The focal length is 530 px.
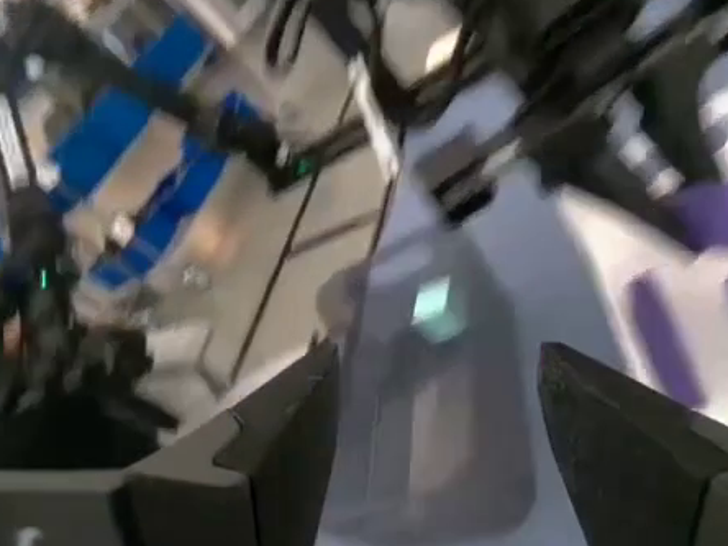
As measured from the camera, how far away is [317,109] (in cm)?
378.7

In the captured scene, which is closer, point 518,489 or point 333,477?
point 518,489

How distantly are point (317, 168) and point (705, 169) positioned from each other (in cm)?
65.1

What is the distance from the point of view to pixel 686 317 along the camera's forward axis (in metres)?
0.286

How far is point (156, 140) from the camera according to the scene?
3.396m

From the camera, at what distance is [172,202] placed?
343.3 cm

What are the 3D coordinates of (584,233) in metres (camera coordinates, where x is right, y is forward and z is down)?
(0.153, 0.359, -0.027)

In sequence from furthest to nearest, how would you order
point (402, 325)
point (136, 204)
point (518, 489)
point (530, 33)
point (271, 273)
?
1. point (136, 204)
2. point (271, 273)
3. point (402, 325)
4. point (518, 489)
5. point (530, 33)

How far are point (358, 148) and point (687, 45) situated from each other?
58.1 cm

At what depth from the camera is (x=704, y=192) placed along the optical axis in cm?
20.2

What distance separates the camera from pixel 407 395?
1.315 feet

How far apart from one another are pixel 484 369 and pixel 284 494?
12.42 inches

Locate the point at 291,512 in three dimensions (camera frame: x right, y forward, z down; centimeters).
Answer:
(-1.0, 7.2, 3.2)

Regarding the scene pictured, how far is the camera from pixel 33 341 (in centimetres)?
68.4

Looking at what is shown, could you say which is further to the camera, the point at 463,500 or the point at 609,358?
the point at 609,358

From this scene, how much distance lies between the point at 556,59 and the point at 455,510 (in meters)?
0.227

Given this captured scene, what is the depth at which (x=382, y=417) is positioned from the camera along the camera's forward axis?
0.404 metres

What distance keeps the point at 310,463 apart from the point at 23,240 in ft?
2.247

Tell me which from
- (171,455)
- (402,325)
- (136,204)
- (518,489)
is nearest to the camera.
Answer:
(171,455)

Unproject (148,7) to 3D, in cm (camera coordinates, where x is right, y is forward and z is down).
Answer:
(-147.6, 367.5, -182.4)

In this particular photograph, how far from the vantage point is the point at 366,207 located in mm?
2543

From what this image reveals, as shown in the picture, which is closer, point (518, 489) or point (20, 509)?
point (20, 509)

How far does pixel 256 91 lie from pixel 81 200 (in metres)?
1.869
